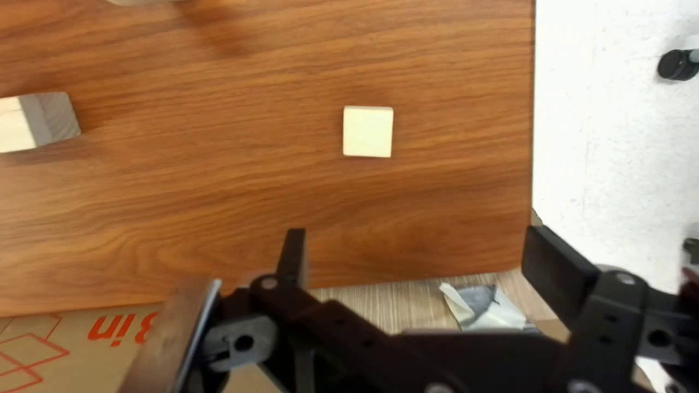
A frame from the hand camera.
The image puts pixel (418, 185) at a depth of 27.8 cm.
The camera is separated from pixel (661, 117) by 101.9 cm.
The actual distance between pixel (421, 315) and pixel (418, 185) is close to 9.3 cm.
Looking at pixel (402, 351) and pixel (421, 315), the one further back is pixel (421, 315).
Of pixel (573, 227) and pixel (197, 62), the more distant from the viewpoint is pixel (573, 227).
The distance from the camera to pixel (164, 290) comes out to 31.6 cm.
